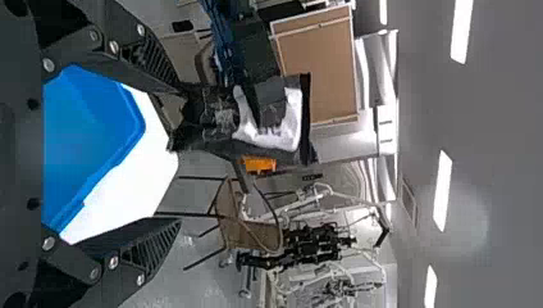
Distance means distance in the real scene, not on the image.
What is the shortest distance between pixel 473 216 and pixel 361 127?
2495mm

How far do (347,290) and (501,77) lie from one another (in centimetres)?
290.3

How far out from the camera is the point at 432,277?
460.0cm

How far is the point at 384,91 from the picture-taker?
4010 millimetres

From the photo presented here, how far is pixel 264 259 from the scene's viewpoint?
3197 mm

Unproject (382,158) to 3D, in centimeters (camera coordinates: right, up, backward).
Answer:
(180.0, -9.8, -469.9)

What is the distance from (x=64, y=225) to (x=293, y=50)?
3.319 meters

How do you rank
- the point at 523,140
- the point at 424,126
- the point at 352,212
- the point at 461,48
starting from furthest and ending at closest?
the point at 352,212 > the point at 424,126 > the point at 461,48 > the point at 523,140

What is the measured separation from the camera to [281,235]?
2.169 meters

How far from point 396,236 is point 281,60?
4.814 m

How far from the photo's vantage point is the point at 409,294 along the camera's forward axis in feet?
19.971

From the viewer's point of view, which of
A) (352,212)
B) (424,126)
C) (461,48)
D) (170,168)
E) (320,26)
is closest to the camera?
(170,168)

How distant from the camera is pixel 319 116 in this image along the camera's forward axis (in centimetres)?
378.7

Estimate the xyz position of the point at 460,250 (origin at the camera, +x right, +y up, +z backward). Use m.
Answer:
(2.365, -1.259, -3.534)

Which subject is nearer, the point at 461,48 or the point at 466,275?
the point at 461,48

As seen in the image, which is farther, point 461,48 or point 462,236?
point 462,236

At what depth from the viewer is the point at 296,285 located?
4.912 meters

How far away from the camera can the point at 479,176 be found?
282.3 centimetres

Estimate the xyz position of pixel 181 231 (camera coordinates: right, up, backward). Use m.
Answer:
(-0.751, -0.626, -2.200)

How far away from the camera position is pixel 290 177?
15.870ft

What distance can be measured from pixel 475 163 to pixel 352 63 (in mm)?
1738

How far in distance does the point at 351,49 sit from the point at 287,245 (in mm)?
2420
